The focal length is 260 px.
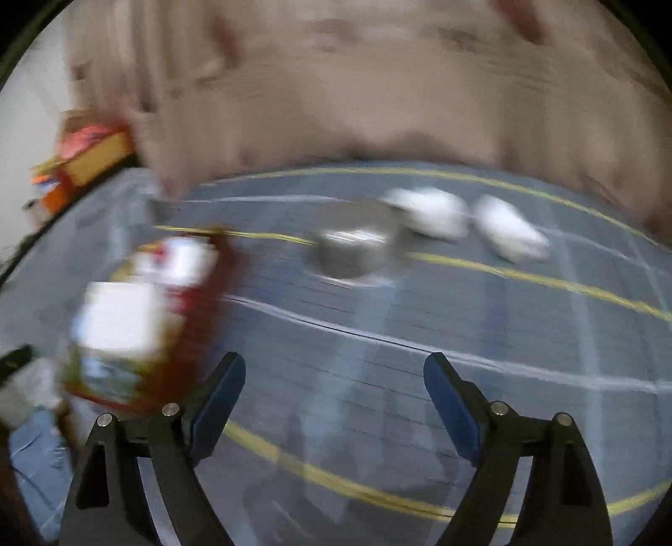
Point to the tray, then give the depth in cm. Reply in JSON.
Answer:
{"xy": [168, 319], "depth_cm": 17.0}

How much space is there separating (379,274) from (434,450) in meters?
0.16

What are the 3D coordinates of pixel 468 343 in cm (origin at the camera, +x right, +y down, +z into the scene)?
(10.2, 4.4, 17.6)

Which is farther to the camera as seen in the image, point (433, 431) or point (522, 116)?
point (522, 116)

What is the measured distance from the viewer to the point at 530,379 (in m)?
0.14

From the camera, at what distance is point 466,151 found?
0.36 m

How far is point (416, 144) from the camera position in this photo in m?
0.39

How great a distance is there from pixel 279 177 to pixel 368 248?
0.36m

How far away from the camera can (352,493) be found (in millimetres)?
114

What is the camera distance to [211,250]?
248 mm

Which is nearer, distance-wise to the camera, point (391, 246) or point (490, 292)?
point (490, 292)

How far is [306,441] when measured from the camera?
14.4 cm

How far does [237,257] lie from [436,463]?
286mm

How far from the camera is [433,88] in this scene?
0.31m

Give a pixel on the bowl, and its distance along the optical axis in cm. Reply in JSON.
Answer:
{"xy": [357, 248], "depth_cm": 23.9}

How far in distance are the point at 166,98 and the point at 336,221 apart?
0.59m

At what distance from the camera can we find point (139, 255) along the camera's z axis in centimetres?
30.0

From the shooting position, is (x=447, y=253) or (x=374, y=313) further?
(x=447, y=253)

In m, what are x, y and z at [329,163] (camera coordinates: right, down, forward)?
(-0.011, -0.245, 0.480)
